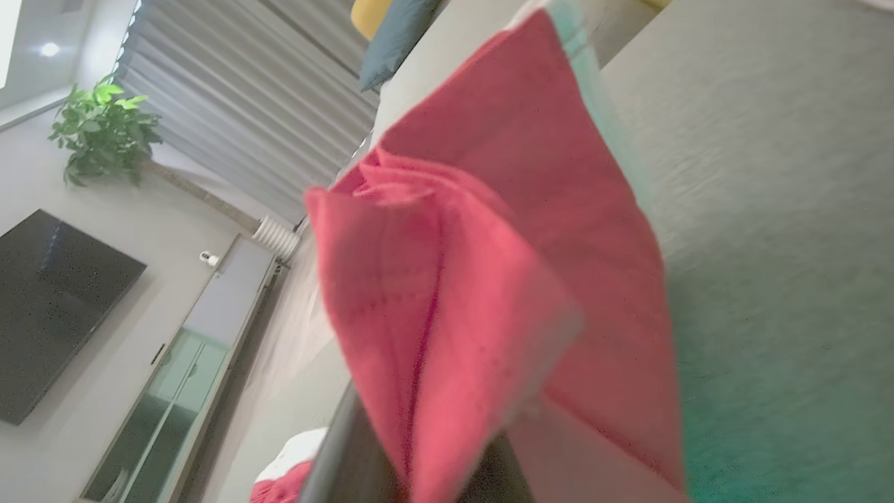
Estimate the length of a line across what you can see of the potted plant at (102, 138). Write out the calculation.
Actual size ≈ 73.6 cm
Edges: (77, 184), (125, 98)
Apparent size = sqrt((125 - 77)^2 + (184 - 98)^2) = 98 px
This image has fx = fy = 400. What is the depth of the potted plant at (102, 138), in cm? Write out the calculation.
Distance from the camera = focal length * actual size / apparent size = 400 * 73.6 / 98 = 300.4 cm
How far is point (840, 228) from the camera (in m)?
0.114
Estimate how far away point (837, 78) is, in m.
0.136
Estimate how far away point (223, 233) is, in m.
3.408
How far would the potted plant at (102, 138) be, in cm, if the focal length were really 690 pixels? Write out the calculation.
Distance from the camera = focal length * actual size / apparent size = 690 * 73.6 / 98 = 518.2 cm
